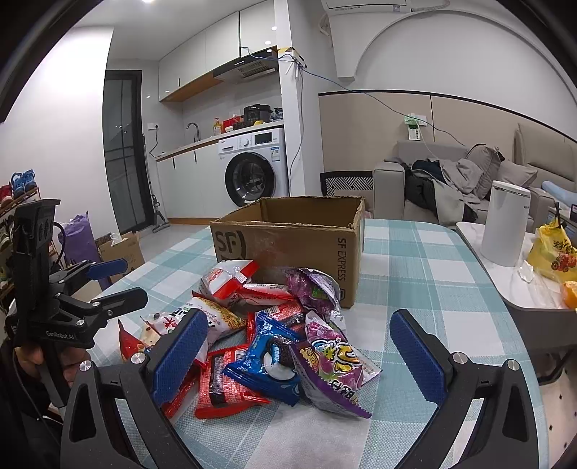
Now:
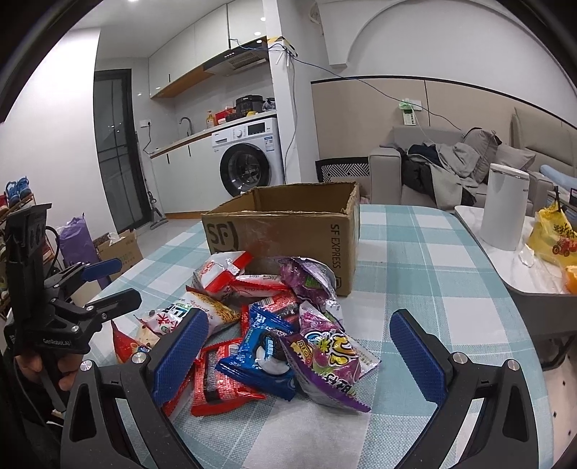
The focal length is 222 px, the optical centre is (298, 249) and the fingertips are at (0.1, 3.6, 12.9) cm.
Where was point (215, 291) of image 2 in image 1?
[223, 298]
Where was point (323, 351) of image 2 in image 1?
[329, 358]
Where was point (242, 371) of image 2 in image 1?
[248, 375]
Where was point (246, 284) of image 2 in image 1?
[252, 292]
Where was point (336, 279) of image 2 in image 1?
[341, 290]
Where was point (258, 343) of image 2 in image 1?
[265, 350]
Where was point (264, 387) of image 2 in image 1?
[269, 392]
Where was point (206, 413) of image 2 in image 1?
[210, 416]
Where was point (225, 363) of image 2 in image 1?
[232, 368]
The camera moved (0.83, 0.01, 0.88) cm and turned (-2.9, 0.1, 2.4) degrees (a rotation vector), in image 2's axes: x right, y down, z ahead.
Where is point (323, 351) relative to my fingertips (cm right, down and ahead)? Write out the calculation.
Match in image 1: (329, 358)
Lens distortion: small
With the camera's turn undone = (329, 358) rotated by (2.9, -0.1, -2.4) degrees = (332, 343)
Disparity in x = 332 − 323 = 9 px, too small to triangulate
Depth ≈ 16.0 cm
Right of the camera ≈ 2.0 cm
Down from the camera ≈ 8.0 cm
From the fingertips = (right, down, depth) − fingertips = (2.0, 8.0, 16.0) − (0.1, 3.6, 12.9) = (1.9, 4.4, 3.1) cm
Between the fingers? no
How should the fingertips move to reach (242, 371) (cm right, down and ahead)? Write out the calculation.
Match in image 1: (248, 375)
Lens distortion: too large to triangulate
Depth ≈ 15.6 cm
Right of the camera ≈ -4.6 cm
Down from the camera ≈ 9.9 cm
From the fingertips = (right, down, depth) − fingertips = (-4.6, 9.9, 15.6) − (0.1, 3.6, 12.9) = (-4.7, 6.3, 2.7) cm
Between the fingers? no
